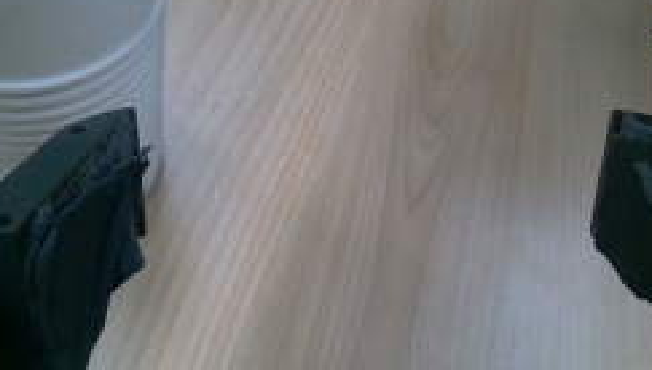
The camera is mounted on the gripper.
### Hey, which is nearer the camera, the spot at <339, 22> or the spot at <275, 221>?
the spot at <275, 221>

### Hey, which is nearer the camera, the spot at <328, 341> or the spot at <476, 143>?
the spot at <328, 341>

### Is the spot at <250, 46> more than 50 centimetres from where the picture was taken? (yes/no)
no

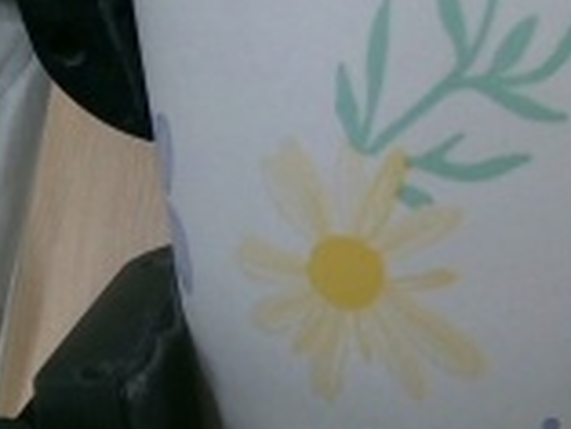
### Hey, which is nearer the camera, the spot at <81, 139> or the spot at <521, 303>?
the spot at <521, 303>

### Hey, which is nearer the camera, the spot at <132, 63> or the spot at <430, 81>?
the spot at <430, 81>

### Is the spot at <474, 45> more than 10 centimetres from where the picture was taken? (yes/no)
no

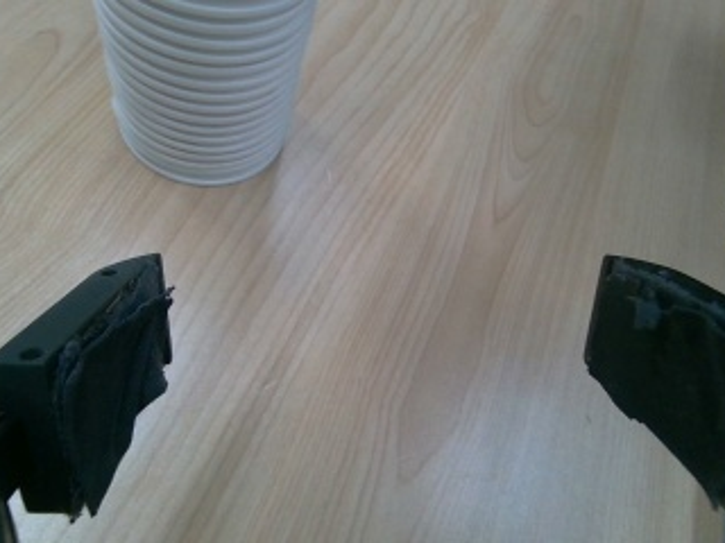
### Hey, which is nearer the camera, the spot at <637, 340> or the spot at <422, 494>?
the spot at <637, 340>

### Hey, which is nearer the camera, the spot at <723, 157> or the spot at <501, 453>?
the spot at <501, 453>

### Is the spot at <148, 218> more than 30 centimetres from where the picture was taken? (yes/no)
no

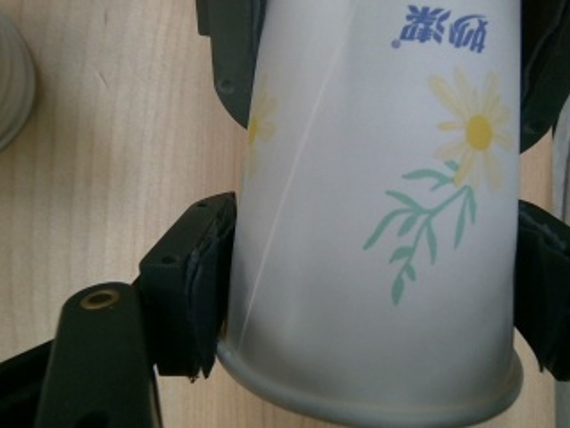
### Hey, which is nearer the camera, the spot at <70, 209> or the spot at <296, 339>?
the spot at <296, 339>

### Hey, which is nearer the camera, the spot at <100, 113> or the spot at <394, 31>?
the spot at <394, 31>

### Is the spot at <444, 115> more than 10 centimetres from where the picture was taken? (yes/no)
no

